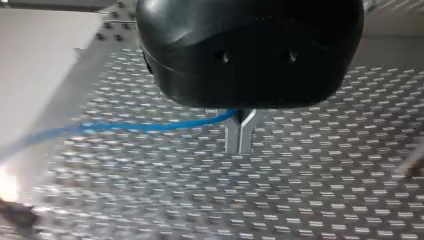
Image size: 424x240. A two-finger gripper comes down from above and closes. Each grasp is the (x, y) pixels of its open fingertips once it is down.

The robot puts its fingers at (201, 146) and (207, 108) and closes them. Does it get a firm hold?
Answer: Yes

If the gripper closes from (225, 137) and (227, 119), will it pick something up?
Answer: No

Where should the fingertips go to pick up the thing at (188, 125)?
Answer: [[199, 110], [199, 142]]

